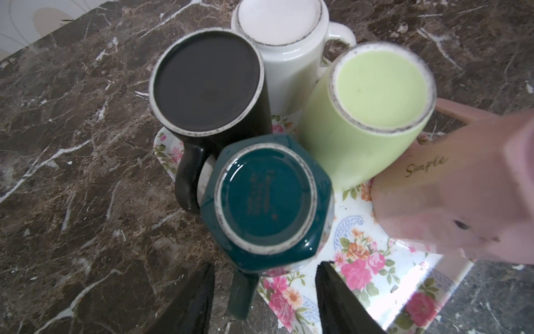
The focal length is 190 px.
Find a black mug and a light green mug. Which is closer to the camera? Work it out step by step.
Black mug: pixel (205, 81), depth: about 12.4 cm
Light green mug: pixel (376, 95), depth: about 10.3 cm
Depths: 10.3 < 12.4
Closer to the camera: light green mug
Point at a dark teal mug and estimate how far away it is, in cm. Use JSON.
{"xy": [266, 196], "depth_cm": 8.4}
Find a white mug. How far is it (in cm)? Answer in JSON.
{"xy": [288, 43], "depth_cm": 14.2}
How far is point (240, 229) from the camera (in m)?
0.08
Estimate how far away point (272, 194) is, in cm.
8.4
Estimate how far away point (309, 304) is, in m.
0.17
